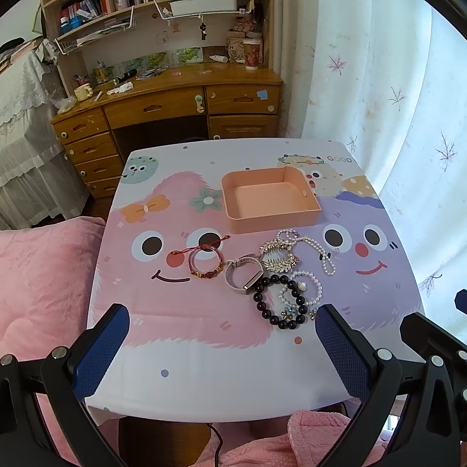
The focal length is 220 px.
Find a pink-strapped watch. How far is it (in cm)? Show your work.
Position in the image: (231, 265)
Edge pixels: (225, 280), (263, 269)
Size in pixels = sqrt((263 - 225)^2 + (280 - 269)^2) = 40 px
Actual size ≈ 6.8 cm
Distance from the camera = focal length * actual size / size in pixels = 220 * 6.8 / 40 = 37.4 cm
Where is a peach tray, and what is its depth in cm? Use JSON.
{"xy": [275, 198], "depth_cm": 45.9}
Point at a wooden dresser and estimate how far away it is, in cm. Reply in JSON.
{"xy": [237, 101], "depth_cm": 84.7}
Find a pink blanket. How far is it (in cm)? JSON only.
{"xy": [44, 289], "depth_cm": 51.1}
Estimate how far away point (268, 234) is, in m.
0.42
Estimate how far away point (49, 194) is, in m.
1.08
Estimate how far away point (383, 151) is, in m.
0.40
